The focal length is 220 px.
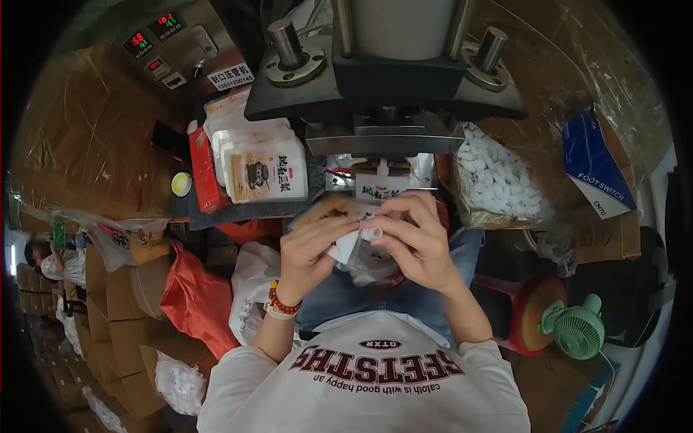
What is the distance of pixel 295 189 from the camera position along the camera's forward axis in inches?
16.68

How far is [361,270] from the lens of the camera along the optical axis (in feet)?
1.917

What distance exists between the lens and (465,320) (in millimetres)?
284

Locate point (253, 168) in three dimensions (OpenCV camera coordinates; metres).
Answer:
(-0.186, -0.114, 0.419)

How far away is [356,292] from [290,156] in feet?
1.184

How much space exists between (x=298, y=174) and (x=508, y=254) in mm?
1106

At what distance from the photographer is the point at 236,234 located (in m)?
0.657

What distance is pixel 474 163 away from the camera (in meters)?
0.368

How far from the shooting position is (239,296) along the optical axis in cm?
56.8

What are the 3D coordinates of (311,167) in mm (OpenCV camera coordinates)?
(-67, -113, 439)

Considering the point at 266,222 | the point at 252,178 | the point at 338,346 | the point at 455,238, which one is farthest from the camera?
the point at 266,222

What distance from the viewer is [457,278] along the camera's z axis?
0.811 feet

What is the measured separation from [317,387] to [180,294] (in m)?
0.660

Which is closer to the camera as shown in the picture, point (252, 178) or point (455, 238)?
point (252, 178)

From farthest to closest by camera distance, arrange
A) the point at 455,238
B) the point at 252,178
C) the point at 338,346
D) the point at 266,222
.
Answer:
the point at 266,222 → the point at 455,238 → the point at 252,178 → the point at 338,346

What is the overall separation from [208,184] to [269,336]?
1.073ft

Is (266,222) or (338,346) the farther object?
(266,222)

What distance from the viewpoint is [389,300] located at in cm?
54.3

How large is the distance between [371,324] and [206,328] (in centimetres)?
57.1

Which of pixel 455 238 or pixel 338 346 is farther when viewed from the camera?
pixel 455 238

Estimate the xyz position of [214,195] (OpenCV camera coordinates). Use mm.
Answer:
(-264, -58, 394)

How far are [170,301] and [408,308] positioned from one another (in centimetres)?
73.0

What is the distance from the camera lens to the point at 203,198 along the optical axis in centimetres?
39.5
